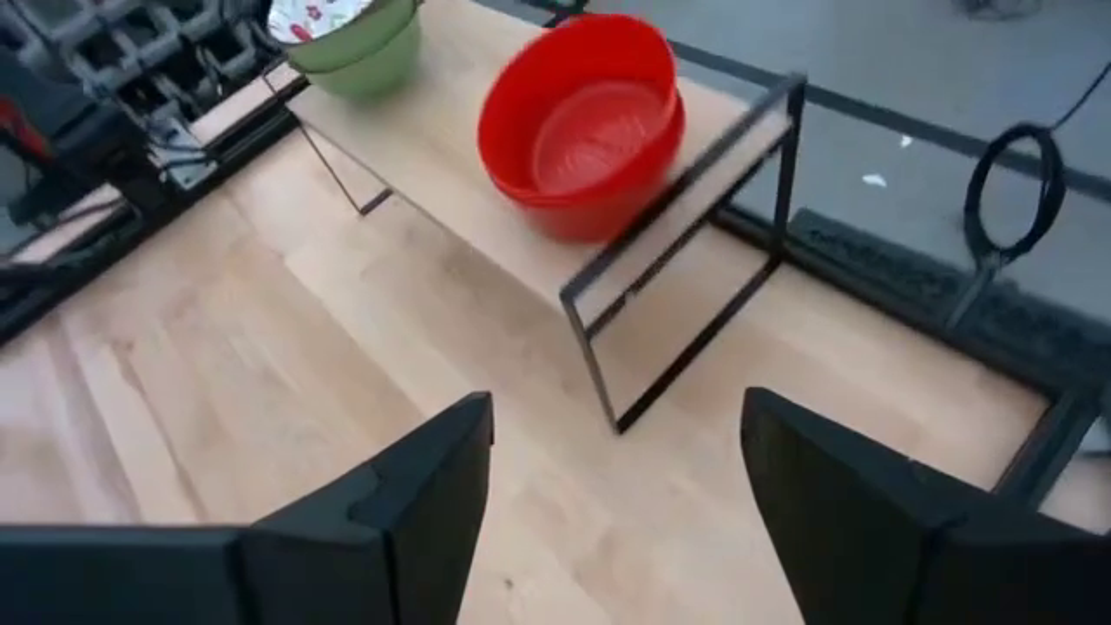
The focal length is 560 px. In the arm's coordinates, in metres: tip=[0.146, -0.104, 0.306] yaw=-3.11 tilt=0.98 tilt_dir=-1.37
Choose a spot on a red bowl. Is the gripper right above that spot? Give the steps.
Red bowl: pixel (577, 118)
Where the gripper would land: (690, 606)
Offset right in the picture ≈ -0.030 m
Offset up in the picture ≈ 0.256 m
Picture right, in the arm's axes = (cos(yaw), sin(yaw)) = (cos(-3.11), sin(-3.11)) = (-1.000, -0.032)
Picture up, in the arm's axes = (-sin(yaw), cos(yaw)) = (0.032, -1.000)
Move = offset right × picture right + offset up × picture up = -0.030 × (-1.000, -0.032) + 0.256 × (0.032, -1.000) = (0.038, -0.255) m
Target = tip + move = (0.146, -0.104) + (0.038, -0.255) = (0.184, -0.359) m
Distance to move = √(0.038² + (-0.255)²) = 0.258 m
Lined up (within 0.02 m)? 0.258 ≥ 0.02, so no
